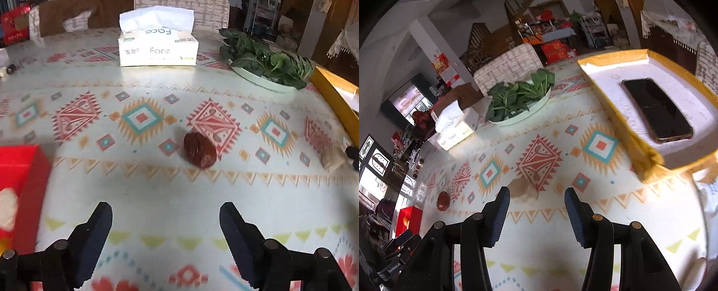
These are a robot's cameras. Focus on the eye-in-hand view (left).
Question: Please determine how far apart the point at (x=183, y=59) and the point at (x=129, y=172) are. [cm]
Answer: Best guess: 23.1 centimeters.

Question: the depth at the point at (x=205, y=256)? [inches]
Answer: About 5.4 inches.

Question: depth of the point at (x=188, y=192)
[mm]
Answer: Depth: 175 millimeters.

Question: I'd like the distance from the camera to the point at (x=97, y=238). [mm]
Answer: Depth: 82 millimeters.

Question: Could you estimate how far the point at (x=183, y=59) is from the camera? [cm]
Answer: It's about 31.8 centimeters away.

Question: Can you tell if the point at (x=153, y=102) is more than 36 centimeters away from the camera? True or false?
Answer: False.

